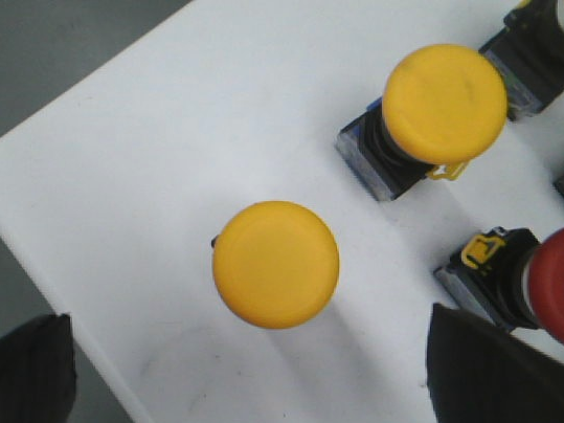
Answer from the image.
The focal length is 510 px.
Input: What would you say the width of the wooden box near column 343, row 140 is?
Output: I can't tell, because I don't see any wooden box.
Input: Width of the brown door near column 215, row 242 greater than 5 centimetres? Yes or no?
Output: I can't see the brown door here.
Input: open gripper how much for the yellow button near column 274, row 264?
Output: Around 3.8 centimetres across.
